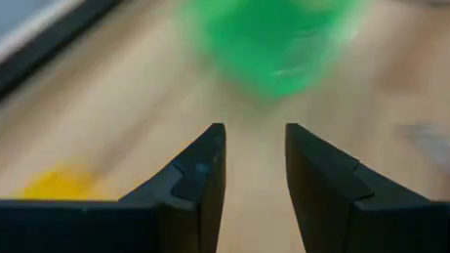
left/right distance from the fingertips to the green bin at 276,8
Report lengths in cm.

Approximately 3.9 centimetres right.

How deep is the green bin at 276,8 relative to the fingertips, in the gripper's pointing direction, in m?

Close to 0.245 metres.

